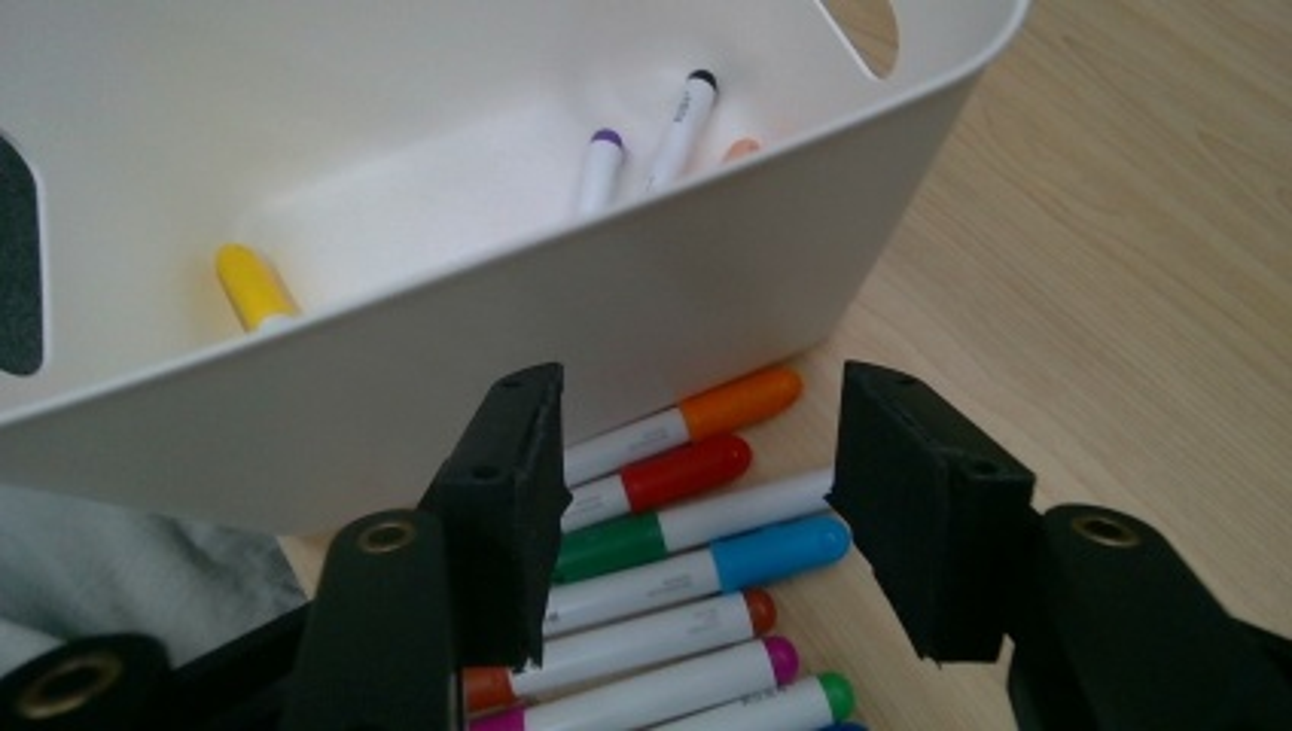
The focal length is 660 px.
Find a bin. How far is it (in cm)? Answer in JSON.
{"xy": [461, 348], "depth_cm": 14.2}
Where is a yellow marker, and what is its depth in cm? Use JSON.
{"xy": [254, 290], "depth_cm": 26.3}
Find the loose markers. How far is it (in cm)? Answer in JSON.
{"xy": [717, 555], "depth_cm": 22.2}
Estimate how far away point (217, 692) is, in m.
0.060
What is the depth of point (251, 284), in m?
0.264
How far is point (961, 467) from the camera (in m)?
0.071
